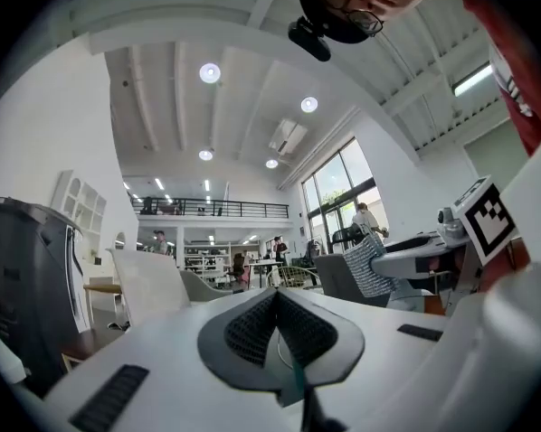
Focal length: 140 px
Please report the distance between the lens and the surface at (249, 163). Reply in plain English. The surface at (249, 163) lies at roughly 5.79 m from the camera.
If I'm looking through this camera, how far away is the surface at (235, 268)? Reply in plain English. Measured from the camera, the surface at (235, 268) is 4.29 m away.
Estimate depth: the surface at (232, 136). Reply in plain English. From the lens, the surface at (232, 136) is about 4.51 m away.
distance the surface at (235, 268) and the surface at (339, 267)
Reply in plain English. The segment joining the surface at (235, 268) and the surface at (339, 267) has a length of 4.30 m.
